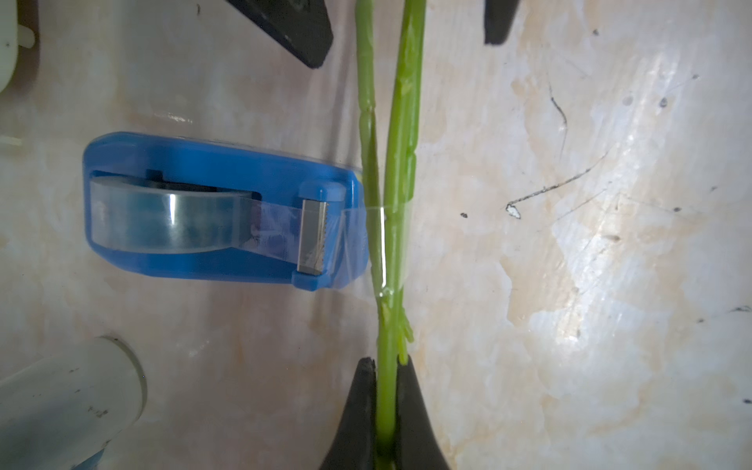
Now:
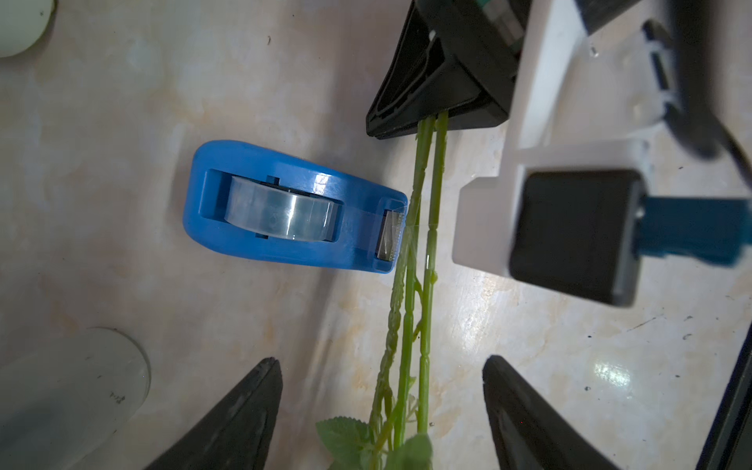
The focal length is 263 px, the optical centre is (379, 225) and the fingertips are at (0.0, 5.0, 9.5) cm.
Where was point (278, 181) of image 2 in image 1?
[161, 175]
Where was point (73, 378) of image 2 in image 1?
[52, 392]
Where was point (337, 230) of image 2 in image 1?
[250, 233]
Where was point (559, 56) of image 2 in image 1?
out of view
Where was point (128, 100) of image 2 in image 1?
[94, 113]
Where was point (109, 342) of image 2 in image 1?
[101, 353]
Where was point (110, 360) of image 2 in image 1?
[96, 372]
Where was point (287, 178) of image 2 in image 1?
[172, 170]
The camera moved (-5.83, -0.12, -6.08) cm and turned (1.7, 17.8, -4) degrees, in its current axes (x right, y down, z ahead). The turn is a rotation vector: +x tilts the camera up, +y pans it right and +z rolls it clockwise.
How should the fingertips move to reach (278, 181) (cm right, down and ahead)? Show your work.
Match in image 1: (161, 175)
Lens distortion: small
Corrected for the turn = (161, 175) rotated by (-1.7, -17.8, 4) degrees = (-23, 139)
Shift in x = -23 - 278 = -301 px
Pixels from centre = -23 - 379 = -402 px
Depth = (focal length · move right - pixels from centre · move ahead) / shift = (263 · (-5.83) - (-402) · (-6.08)) / (-301) = (-1533.29 - 2444.16) / (-301) = -3977.45 / (-301) = 13.2 cm
Right of the camera = (x - centre x) · depth / focal length = (278 - 379) · 13.2 / 263 = -5.1 cm
Down from the camera = (y - centre y) · depth / focal length = (181 - 225) · 13.2 / 263 = -2.2 cm
From the fingertips = (right, down, depth) - fingertips = (-5.1, -2.2, 13.2) - (0.0, 5.0, 9.5) = (-5.1, -7.2, 3.7) cm
Between the fingers? no
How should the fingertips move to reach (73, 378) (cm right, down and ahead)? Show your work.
Match in image 1: (52, 392)
Lens distortion: small
Corrected for the turn = (52, 392) rotated by (-1.7, -17.8, 4) degrees = (-354, 494)
Shift in x = -354 - 73 = -427 px
Pixels from centre = -354 - 379 = -733 px
Depth = (focal length · move right - pixels from centre · move ahead) / shift = (263 · (-5.83) - (-733) · (-6.08)) / (-427) = (-1533.29 - 4456.64) / (-427) = -5989.93 / (-427) = 14.0 cm
Right of the camera ≈ -16.3 cm
Down from the camera ≈ 7.7 cm
From the fingertips = (right, down, depth) - fingertips = (-16.3, 7.7, 14.0) - (0.0, 5.0, 9.5) = (-16.3, 2.7, 4.5) cm
Between the fingers? no
